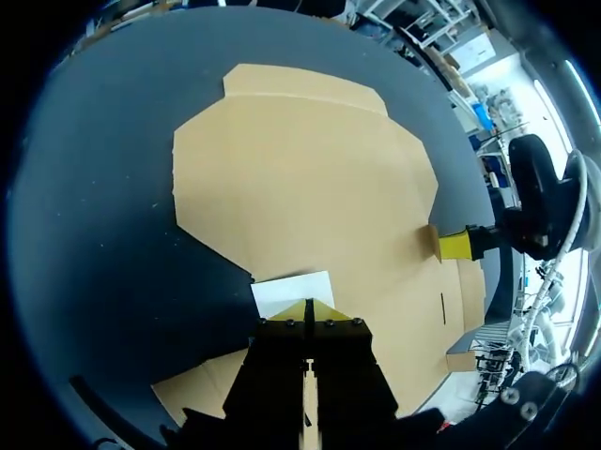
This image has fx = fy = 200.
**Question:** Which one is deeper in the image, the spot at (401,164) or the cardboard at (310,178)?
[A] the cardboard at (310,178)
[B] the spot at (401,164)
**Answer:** B

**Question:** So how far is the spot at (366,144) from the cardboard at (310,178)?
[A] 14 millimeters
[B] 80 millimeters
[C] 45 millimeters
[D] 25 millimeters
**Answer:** B

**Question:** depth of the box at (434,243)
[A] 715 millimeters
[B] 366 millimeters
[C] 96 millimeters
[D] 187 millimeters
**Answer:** D

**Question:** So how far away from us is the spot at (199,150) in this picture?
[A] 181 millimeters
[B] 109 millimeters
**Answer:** B

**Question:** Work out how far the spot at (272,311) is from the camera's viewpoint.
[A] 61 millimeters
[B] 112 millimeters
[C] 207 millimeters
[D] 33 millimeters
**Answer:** B

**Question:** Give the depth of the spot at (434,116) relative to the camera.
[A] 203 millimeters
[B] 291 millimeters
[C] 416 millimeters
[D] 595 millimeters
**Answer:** B

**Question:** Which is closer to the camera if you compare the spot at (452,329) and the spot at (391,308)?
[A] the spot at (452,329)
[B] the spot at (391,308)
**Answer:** B

